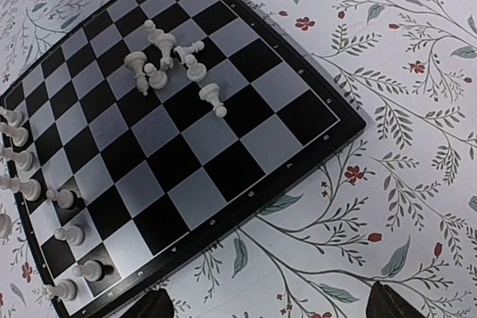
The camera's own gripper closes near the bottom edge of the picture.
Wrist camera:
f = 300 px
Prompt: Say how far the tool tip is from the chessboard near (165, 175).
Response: 13.9 centimeters

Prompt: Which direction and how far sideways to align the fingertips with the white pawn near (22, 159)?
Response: 22.1 centimeters to the left

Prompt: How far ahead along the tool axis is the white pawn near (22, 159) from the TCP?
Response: 13.1 centimeters

